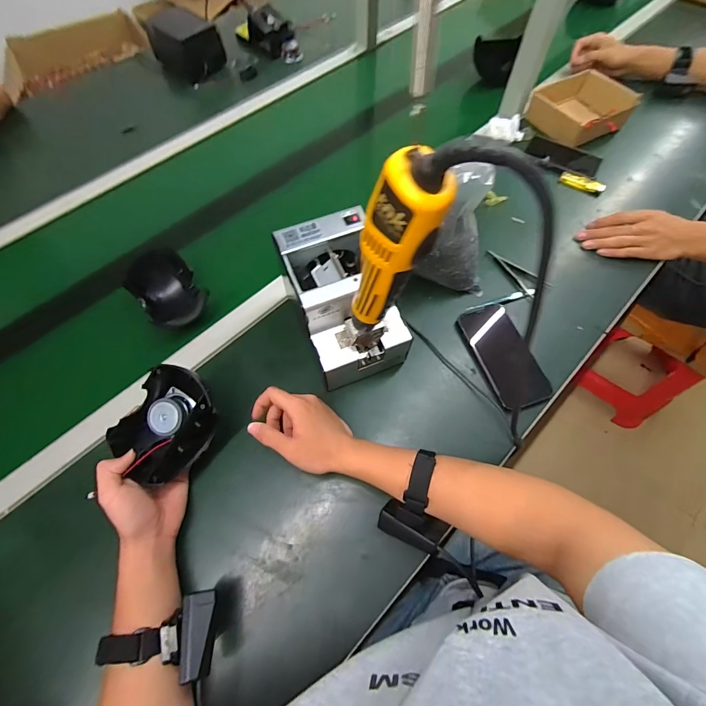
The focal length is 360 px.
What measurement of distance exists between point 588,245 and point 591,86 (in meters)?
0.451

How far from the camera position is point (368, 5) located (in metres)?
0.858

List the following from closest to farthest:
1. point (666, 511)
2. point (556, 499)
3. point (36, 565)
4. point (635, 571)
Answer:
point (635, 571), point (556, 499), point (36, 565), point (666, 511)

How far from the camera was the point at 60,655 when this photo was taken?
43.9 centimetres

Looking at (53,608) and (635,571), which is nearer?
(635,571)

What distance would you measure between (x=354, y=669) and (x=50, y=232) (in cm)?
82.0

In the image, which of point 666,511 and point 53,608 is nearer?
point 53,608

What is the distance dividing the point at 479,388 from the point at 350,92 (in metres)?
0.873

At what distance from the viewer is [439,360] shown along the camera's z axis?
1.762 ft

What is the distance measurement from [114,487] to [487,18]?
7.322 ft

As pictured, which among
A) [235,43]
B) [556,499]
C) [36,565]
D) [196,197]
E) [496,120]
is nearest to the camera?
[556,499]

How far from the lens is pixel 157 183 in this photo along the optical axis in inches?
31.05

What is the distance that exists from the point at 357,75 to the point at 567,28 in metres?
0.719

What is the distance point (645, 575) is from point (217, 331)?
54.6 centimetres

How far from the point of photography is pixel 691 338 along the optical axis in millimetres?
914

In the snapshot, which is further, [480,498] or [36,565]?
[36,565]

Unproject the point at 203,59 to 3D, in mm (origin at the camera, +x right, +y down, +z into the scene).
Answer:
(-347, -682, 840)

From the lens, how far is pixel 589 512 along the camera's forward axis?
321 mm

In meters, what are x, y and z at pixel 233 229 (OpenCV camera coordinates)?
(-0.212, -0.219, 0.642)

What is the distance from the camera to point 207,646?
350 millimetres

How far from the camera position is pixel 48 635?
441 mm

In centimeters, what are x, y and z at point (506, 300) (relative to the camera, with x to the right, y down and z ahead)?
(24.6, -8.4, 57.9)

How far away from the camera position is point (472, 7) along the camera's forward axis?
160.5cm
